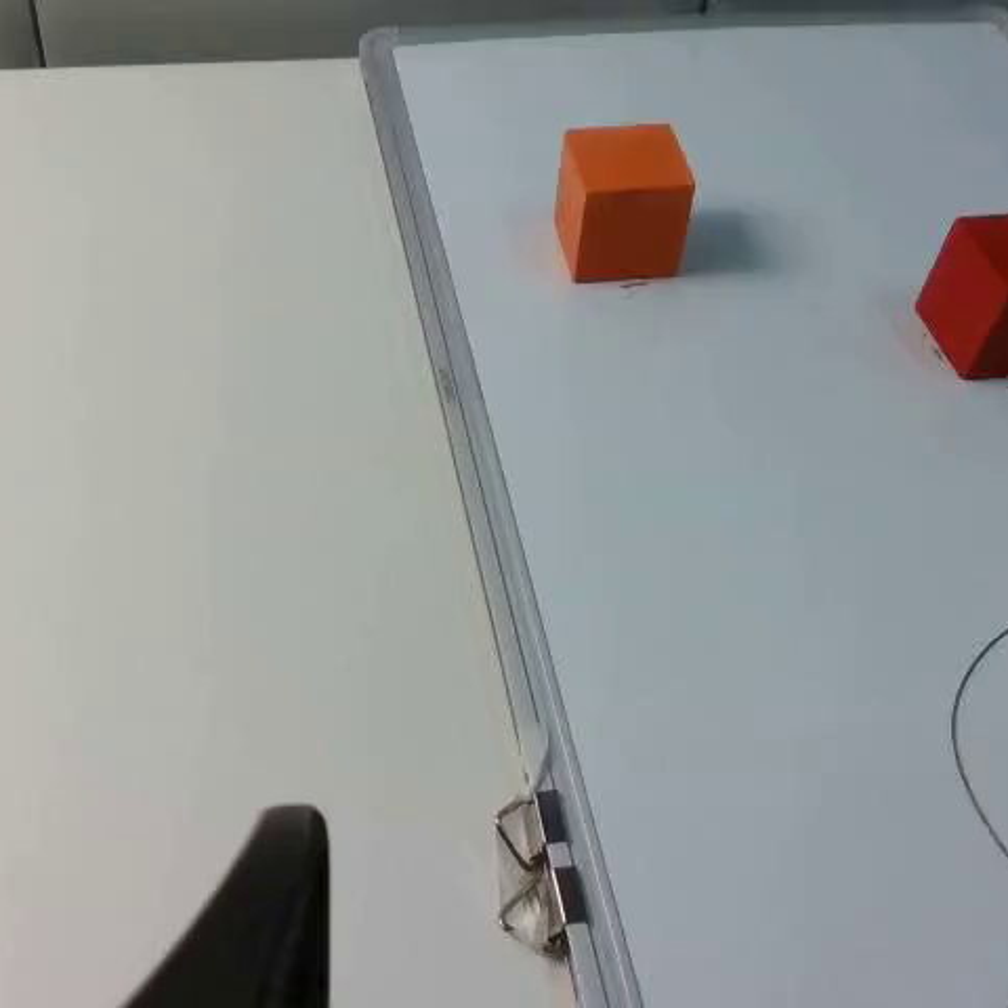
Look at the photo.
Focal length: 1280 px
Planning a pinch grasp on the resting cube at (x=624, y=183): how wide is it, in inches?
Around 2.4 in across.

